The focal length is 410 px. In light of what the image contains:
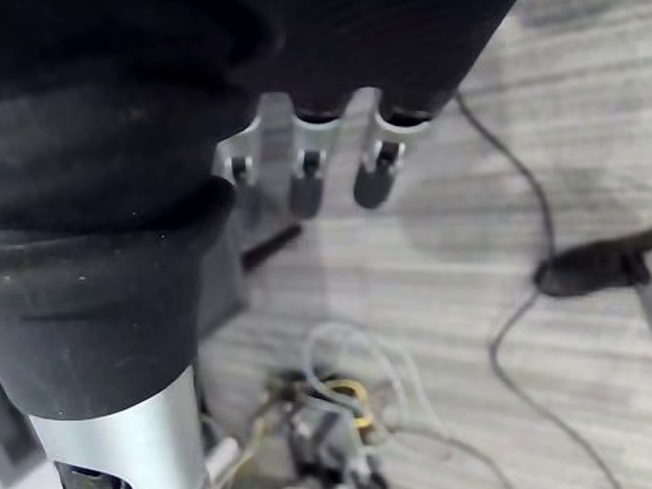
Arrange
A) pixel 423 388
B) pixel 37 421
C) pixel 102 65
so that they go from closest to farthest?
pixel 102 65 → pixel 37 421 → pixel 423 388

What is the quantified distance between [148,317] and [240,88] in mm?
37

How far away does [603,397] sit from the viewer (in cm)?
64.0

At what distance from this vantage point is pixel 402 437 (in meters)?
0.841

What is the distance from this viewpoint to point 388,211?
679 mm

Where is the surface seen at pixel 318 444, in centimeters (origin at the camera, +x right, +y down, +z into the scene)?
(-1.8, 44.1, 89.1)

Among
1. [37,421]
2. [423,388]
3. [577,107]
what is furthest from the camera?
[423,388]

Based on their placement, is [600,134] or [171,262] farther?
[600,134]

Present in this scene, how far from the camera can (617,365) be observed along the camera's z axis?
615mm

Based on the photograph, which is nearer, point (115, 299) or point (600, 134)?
point (115, 299)

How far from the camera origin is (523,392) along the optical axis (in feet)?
2.271

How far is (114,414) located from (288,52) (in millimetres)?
71

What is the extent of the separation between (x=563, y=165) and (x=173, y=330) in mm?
598

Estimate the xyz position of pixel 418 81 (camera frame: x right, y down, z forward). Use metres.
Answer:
(0.020, -0.035, 0.094)

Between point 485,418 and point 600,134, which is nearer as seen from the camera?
point 600,134

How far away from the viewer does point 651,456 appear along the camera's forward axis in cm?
63.9

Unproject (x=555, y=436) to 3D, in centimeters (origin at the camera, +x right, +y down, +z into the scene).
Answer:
(36.5, 30.9, 69.5)

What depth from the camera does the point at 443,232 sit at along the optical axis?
2.149ft

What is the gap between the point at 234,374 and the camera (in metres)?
1.007

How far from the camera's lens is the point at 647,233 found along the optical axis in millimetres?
547

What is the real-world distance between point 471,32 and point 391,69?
16 millimetres

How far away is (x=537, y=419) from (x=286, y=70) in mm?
774

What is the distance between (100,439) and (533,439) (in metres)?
0.807
